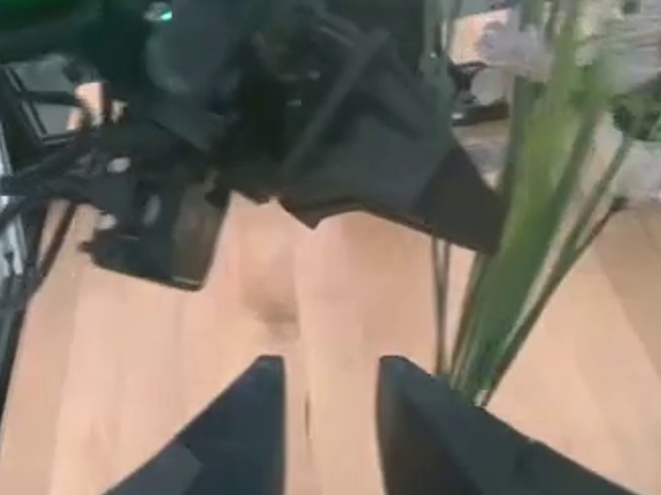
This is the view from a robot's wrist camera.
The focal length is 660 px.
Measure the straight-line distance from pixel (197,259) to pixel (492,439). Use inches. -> 6.6 in.
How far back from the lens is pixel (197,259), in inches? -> 9.0 in.
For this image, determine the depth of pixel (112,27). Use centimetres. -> 20.4 cm.
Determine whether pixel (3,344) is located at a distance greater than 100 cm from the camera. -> No.
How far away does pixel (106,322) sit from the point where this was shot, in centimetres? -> 52.6 cm.
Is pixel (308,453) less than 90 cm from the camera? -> Yes.
